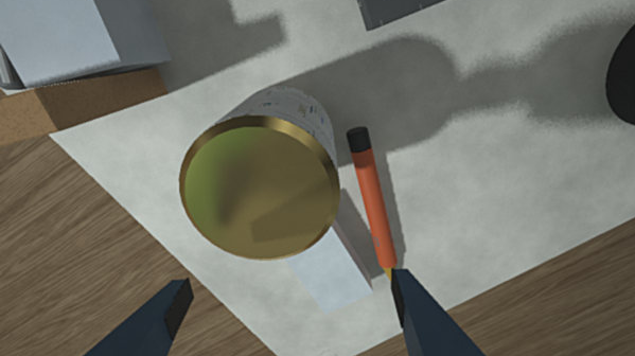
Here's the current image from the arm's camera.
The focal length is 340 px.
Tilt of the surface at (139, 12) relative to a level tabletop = 90 deg
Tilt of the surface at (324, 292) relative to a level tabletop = 0 deg
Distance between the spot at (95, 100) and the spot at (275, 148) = 96mm
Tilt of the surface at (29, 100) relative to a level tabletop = 0 deg
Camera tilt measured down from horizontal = 68 deg
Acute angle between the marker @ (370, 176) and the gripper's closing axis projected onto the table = 77 deg
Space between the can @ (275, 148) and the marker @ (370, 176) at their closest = 9mm
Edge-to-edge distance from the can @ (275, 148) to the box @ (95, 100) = 48mm
